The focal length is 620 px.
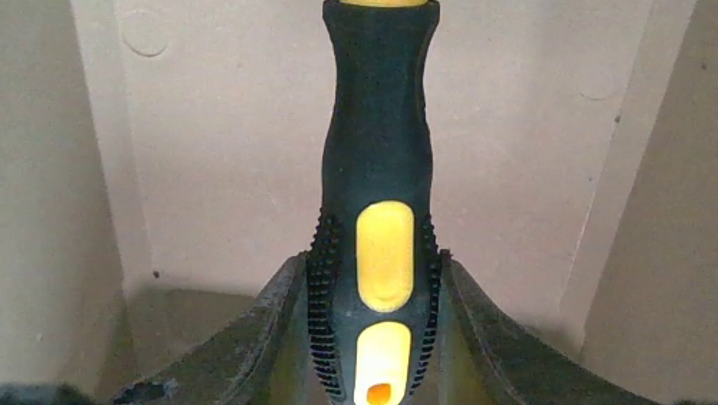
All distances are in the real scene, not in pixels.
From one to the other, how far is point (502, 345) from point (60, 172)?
0.168 m

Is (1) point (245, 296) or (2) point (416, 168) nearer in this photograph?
(2) point (416, 168)

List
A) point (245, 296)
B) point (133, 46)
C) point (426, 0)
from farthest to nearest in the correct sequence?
point (245, 296)
point (133, 46)
point (426, 0)

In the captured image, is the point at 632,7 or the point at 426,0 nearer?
the point at 426,0

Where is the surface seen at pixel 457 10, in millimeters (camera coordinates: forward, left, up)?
(194, -32, 61)

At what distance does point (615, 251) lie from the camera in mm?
228

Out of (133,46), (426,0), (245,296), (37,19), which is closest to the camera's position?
(426,0)

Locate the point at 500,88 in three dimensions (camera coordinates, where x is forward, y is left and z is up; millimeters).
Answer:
(207, -48, 39)

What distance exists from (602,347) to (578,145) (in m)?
0.080

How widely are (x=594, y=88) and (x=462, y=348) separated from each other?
5.56 inches

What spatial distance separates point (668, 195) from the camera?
0.189 metres

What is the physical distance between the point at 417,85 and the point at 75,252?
0.156 meters

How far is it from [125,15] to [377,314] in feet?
0.508

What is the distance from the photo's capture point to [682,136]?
184mm

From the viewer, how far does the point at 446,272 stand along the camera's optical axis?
5.17 inches

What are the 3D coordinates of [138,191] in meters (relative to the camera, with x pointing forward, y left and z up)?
(0.246, 0.087, 0.005)

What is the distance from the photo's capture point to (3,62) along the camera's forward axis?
169 millimetres

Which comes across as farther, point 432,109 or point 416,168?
point 432,109

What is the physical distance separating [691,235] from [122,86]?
19.3cm

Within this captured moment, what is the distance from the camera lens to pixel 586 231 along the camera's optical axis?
233 mm

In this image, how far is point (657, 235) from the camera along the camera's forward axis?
0.645ft

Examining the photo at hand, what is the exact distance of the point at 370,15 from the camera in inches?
4.30

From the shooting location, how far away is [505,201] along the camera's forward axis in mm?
232
